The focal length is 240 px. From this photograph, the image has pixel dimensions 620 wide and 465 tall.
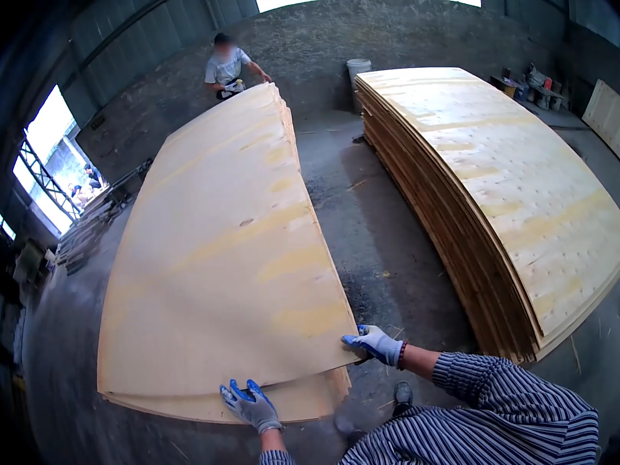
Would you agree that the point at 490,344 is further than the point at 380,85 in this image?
No

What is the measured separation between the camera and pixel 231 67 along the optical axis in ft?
5.901

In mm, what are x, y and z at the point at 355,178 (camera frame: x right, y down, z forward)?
(408, -493, 2101)

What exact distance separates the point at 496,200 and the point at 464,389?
83.5cm

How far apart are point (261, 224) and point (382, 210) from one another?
1335mm

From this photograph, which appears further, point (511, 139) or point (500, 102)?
point (500, 102)

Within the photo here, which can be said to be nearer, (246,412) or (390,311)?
(246,412)

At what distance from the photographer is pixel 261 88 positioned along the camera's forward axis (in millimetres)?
1863

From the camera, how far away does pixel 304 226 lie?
73.0cm

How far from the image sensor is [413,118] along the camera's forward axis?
1.224 m

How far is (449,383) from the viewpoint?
1.035 feet

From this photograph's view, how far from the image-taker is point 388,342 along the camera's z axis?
431 millimetres

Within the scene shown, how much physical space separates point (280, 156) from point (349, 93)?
2.346 metres

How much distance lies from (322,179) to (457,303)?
1573mm

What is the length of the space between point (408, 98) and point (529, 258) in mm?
1303

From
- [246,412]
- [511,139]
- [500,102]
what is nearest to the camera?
[246,412]

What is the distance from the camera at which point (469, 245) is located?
3.041ft

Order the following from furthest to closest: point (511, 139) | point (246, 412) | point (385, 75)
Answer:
point (385, 75) > point (511, 139) > point (246, 412)

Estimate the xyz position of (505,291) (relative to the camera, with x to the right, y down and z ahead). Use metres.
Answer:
(0.747, 0.230, 0.661)

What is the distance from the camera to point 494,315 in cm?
77.5

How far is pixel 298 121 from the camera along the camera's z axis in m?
3.010

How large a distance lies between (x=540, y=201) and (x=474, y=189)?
0.385m

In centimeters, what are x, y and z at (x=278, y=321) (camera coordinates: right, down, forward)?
(-8.3, 22.5, 56.8)
